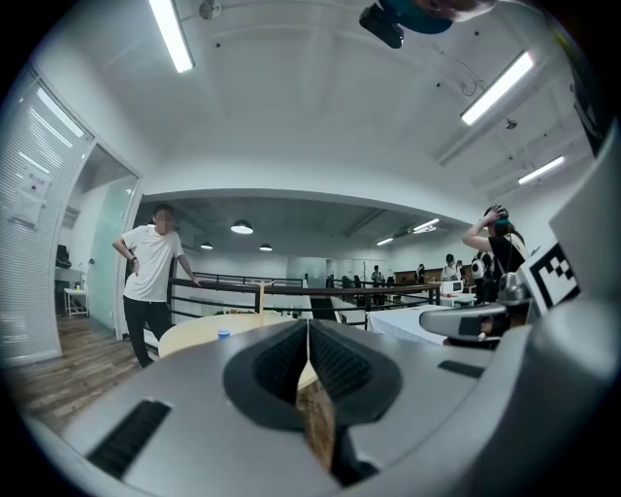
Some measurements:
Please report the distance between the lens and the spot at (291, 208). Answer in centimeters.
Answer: 495.5 centimeters
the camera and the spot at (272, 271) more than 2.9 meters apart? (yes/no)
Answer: yes
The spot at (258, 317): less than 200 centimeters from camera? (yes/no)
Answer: yes
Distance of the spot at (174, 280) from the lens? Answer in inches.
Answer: 54.8 inches
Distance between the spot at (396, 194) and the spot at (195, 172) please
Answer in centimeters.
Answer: 287.7 centimeters
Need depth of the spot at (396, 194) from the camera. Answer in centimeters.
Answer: 188.9 centimeters
